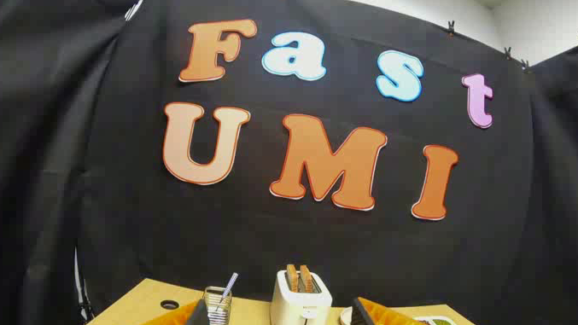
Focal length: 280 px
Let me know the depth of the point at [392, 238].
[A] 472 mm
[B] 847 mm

[B]

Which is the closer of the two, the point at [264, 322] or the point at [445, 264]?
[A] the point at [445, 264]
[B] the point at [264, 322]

[B]

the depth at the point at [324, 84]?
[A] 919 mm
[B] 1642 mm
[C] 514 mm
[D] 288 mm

[A]

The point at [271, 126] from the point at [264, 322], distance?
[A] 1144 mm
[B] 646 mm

[B]

